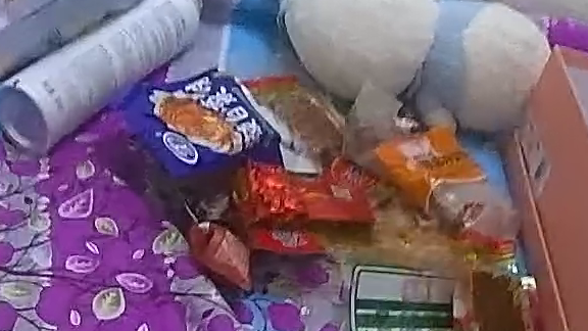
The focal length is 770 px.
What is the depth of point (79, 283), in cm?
44.1
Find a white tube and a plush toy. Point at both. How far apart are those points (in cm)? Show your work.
White tube: at (50, 98), depth ~ 50.3 cm
Plush toy: at (361, 20), depth ~ 61.5 cm
Difference across the image ~ 23.2 cm
Depth difference = 61.5 - 50.3 = 11.2 cm
Straight-line distance = sqrt(difference across the image**2 + depth difference**2) = sqrt(23.2**2 + 11.2**2) = 25.8 cm
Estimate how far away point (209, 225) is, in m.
0.482
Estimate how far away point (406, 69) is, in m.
0.628
